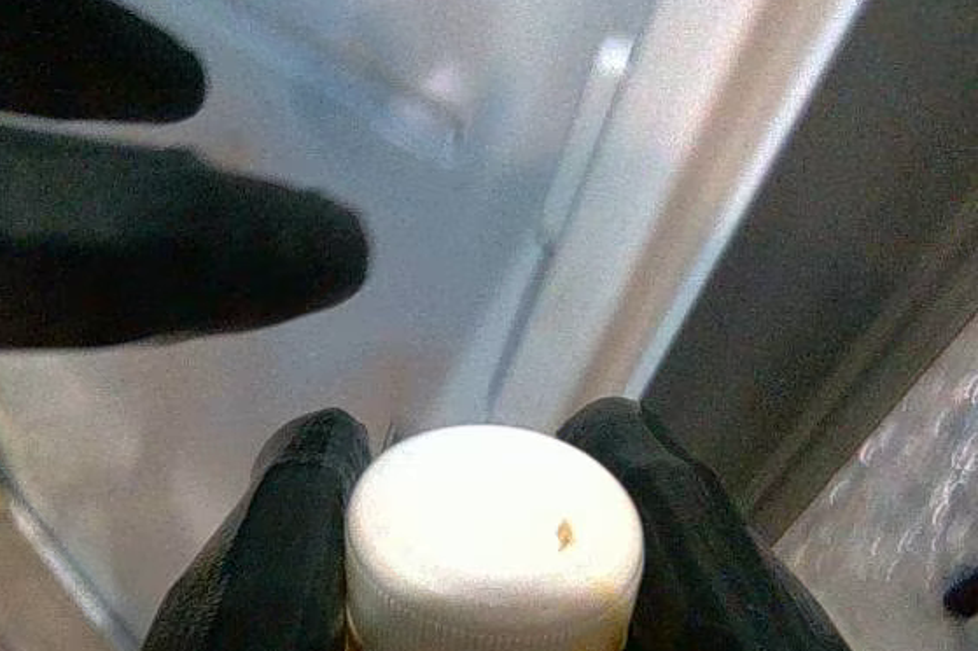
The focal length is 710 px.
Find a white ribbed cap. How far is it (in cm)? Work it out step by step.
Location: (494, 555)
Opposite edges: (349, 585), (637, 585)
Apparent span = 637 − 349 = 288 px
Physical span ≈ 2.6 cm
Depth = focal length × physical span ÷ apparent span = 710 × 2.6 ÷ 288 = 6.4 cm
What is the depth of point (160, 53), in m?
0.147
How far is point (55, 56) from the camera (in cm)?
13.7
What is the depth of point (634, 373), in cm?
19.3
